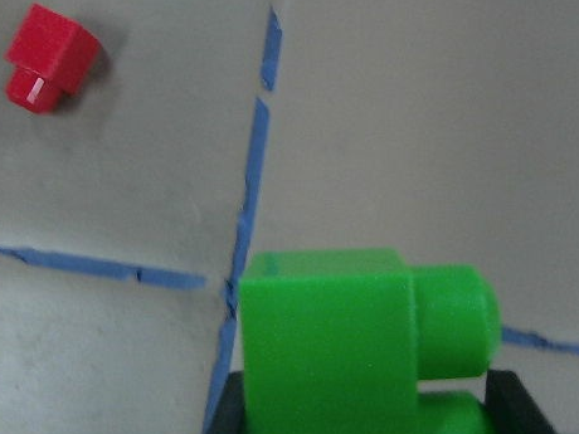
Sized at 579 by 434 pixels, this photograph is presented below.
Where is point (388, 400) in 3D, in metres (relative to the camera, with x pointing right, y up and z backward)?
(0.022, -0.041, -0.130)

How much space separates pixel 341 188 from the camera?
0.344m

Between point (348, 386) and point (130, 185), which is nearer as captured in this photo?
point (348, 386)

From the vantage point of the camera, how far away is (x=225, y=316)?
0.344m

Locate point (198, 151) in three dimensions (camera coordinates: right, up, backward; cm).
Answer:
(-5.5, 4.0, -35.5)

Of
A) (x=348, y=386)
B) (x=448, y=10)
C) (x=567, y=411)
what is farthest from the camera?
(x=448, y=10)

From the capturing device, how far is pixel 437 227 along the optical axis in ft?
1.102

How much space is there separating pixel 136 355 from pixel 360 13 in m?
0.244

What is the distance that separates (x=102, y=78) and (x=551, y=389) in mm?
322

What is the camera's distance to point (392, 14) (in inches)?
13.77

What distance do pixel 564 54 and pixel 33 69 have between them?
31.0cm

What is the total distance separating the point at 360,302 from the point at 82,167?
277 mm

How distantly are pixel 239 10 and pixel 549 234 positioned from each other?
23.1 centimetres

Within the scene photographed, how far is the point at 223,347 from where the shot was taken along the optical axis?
34.3cm

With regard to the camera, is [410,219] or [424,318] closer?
[424,318]

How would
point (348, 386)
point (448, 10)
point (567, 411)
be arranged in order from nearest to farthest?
1. point (348, 386)
2. point (567, 411)
3. point (448, 10)

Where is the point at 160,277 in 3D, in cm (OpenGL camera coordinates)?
(-7.5, -3.5, -35.0)

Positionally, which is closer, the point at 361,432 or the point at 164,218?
the point at 361,432

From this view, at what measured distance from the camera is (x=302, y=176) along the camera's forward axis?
347 mm

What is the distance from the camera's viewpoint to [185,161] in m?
0.355

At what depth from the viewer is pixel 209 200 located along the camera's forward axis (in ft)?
1.153

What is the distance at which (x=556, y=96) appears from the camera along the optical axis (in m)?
0.335
